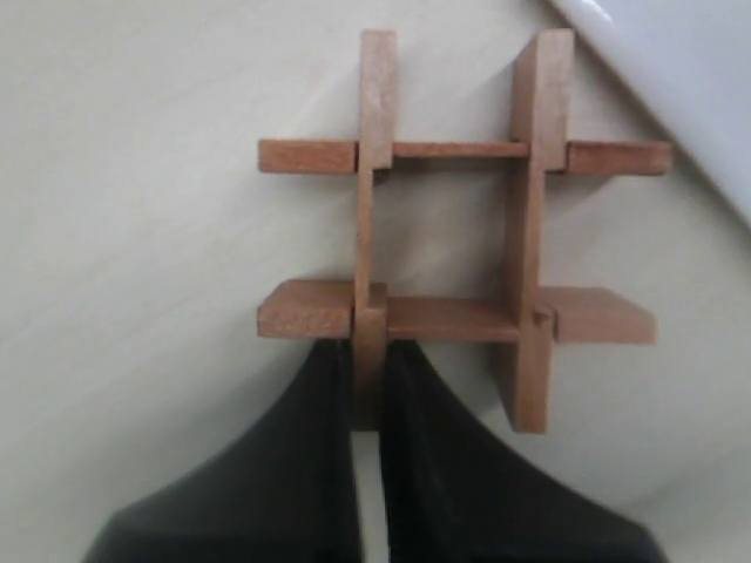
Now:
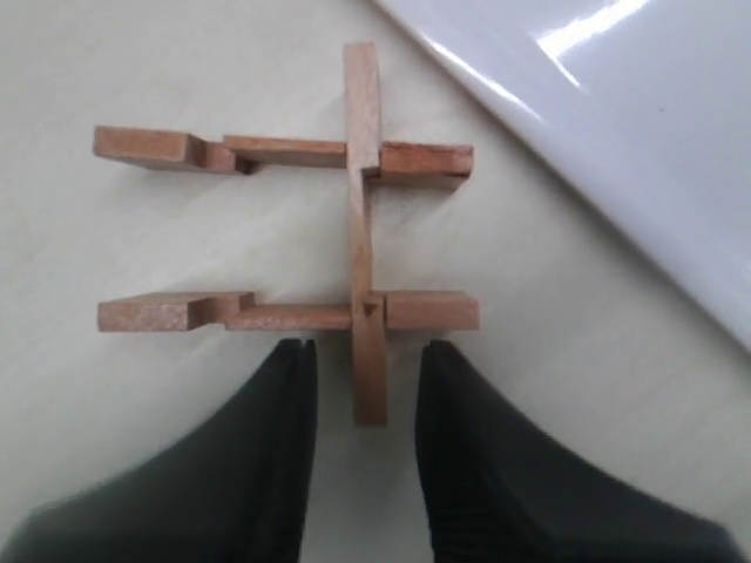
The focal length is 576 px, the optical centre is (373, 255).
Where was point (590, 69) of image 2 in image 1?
out of view
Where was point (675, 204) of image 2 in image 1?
out of view
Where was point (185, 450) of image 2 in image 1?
on the gripper
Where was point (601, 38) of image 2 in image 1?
out of view
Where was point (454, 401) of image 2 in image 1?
on the gripper
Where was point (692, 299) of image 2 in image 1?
out of view
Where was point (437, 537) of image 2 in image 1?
on the gripper
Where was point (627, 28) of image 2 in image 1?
out of view
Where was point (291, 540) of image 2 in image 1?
on the gripper
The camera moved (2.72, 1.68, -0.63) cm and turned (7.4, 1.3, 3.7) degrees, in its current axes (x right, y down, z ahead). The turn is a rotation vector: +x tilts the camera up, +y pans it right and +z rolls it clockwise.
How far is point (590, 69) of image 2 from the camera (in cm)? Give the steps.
Same point in image 1: out of view, so can't triangulate
Estimated depth ~ 13.2 cm
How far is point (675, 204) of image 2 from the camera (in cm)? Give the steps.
Same point in image 1: out of view, so can't triangulate
Estimated depth ~ 13.2 cm
